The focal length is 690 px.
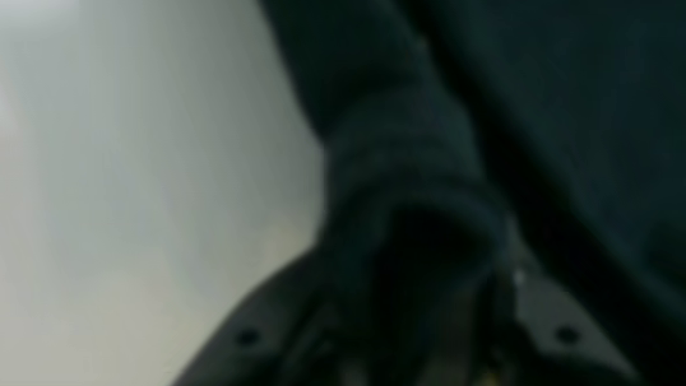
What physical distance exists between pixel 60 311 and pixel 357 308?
4.8cm

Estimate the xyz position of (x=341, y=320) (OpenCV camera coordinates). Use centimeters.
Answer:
(0.0, 1.7, 9.2)

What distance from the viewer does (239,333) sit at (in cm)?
9.0

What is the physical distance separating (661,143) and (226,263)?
10.1cm

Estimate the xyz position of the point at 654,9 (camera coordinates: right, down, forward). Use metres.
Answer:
(0.072, -0.042, 0.157)

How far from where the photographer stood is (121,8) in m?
0.120

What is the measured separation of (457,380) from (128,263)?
0.180ft

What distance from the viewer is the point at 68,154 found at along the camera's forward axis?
0.371 feet

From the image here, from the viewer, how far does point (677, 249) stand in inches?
5.88

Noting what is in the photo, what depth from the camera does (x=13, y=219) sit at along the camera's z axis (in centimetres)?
10.9

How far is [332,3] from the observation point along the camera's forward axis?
0.397 ft

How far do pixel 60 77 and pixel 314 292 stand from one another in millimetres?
54

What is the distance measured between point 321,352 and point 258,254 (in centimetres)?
3.3

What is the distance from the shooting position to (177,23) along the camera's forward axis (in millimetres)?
123

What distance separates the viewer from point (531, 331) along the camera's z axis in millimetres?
87

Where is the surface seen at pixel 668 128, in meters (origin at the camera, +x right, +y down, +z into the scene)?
(0.075, -0.015, 0.154)

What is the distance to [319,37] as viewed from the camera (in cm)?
12.1
